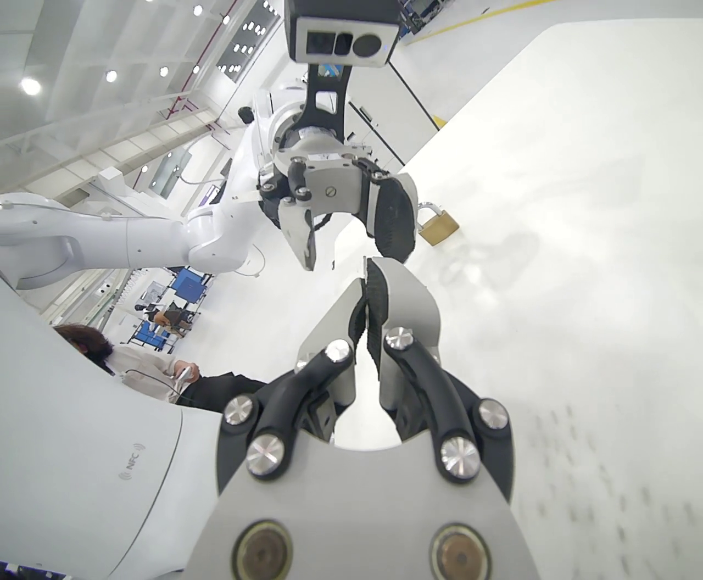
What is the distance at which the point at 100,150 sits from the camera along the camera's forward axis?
177.41 inches

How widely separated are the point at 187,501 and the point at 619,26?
823mm

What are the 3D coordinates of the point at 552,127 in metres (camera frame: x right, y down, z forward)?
(0.243, -0.182, 0.313)

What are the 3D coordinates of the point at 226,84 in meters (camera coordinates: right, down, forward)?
(-2.952, -4.330, 5.718)

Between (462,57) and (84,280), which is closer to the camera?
(462,57)

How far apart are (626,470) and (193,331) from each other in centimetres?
631.3

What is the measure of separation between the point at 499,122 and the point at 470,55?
11.020ft

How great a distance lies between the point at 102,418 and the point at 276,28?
24.549 feet

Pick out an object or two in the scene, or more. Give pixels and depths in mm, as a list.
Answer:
- brass padlock (439,226): 346 mm

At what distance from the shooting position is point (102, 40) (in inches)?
127.58

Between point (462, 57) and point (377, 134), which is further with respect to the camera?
point (462, 57)

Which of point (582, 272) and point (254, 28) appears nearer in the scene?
point (582, 272)

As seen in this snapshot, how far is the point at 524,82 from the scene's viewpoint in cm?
40.9

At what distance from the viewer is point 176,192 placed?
19.185 ft

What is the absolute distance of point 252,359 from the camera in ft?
9.057

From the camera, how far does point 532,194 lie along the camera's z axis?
28.4cm

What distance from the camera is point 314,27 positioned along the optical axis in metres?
0.143

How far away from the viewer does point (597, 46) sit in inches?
12.55
